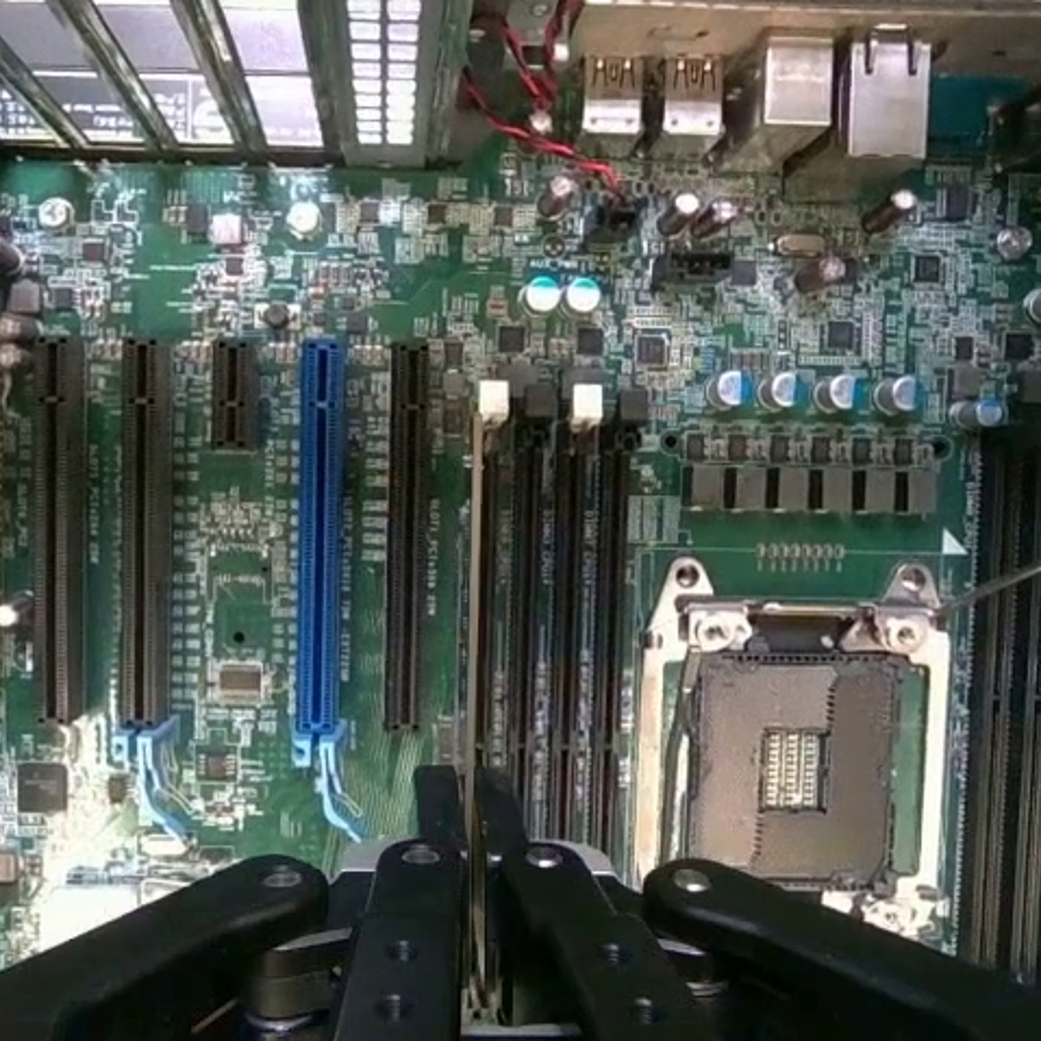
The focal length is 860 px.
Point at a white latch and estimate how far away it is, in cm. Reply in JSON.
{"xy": [490, 398], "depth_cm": 18.6}
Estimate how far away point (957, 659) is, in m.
0.208
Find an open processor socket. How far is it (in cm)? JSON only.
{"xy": [792, 763], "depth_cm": 20.7}
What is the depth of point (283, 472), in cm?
20.4
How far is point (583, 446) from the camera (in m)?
0.198
